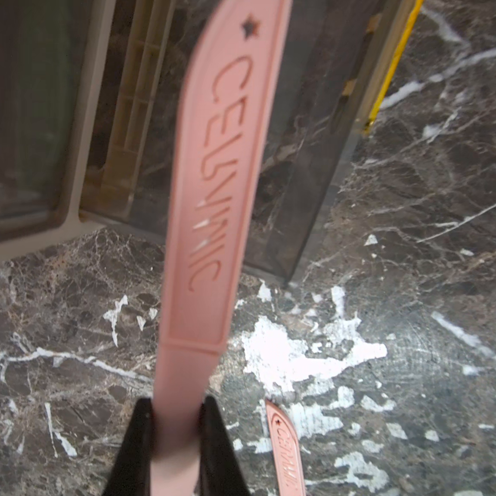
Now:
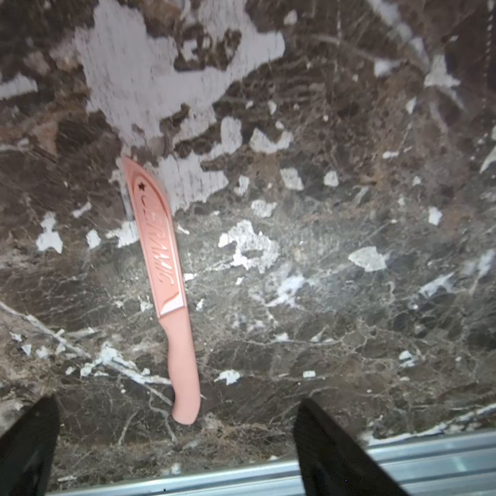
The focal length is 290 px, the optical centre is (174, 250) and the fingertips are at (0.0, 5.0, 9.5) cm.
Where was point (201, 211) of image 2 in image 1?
[321, 440]
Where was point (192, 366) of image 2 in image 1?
out of view
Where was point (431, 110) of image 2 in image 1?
out of view
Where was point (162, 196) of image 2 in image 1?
[292, 431]
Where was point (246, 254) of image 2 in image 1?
[358, 476]
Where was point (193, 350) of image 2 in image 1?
out of view
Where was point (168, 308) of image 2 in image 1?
out of view
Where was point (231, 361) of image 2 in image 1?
out of view
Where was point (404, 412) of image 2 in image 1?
out of view
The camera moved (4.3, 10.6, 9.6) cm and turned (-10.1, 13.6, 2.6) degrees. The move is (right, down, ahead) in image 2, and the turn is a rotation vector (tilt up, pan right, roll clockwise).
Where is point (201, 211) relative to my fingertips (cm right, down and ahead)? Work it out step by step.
Match in image 1: (321, 440)
Lens distortion: small, but non-square pixels can throw off triangulation
Estimated depth: about 15.7 cm
Right of the camera = (x - centre x) * depth / focal length = (201 - 174) * 15.7 / 290 = 1.5 cm
Down from the camera = (y - centre y) * depth / focal length = (211 - 250) * 15.7 / 290 = -2.1 cm
Offset = (right, down, depth) - fingertips = (1.5, -2.1, 15.7) - (0.0, 5.0, 9.5) = (1.5, -7.1, 6.2) cm
If I closed now, would that point be between the fingertips? no
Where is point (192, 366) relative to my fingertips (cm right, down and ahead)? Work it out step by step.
Match in image 1: out of view, so can't triangulate
Estimated depth: about 18.5 cm
Right of the camera: about 1.2 cm
Down from the camera: about 6.9 cm
Offset = (right, down, depth) - fingertips = (1.2, 6.9, 18.5) - (0.0, 5.0, 9.5) = (1.2, 1.9, 9.0) cm
If I closed now, would that point be between the fingertips? no
